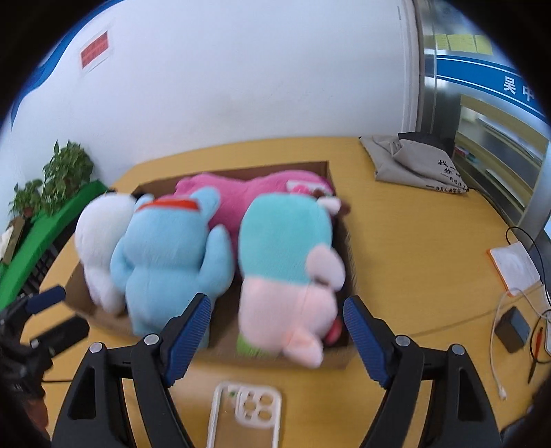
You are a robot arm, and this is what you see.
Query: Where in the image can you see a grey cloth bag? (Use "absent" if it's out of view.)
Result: column 410, row 165
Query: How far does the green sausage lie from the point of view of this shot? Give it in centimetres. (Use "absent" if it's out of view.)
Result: absent
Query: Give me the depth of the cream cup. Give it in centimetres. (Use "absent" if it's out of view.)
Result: absent
